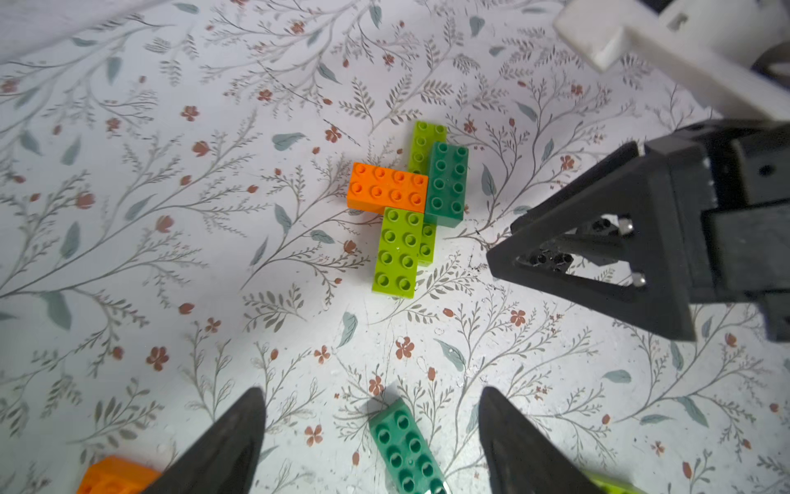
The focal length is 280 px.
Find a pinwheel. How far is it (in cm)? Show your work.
Location: (407, 206)
Edges: (348, 207), (464, 211)
Size in the image = √((464 - 348)² + (211 - 207)²) = 116 px
Physical size ≈ 9.6 cm
Depth = focal length · physical size / size in the image = 280 · 9.6 / 116 = 23.2 cm
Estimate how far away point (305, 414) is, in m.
0.22
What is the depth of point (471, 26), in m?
0.33
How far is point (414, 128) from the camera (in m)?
0.27
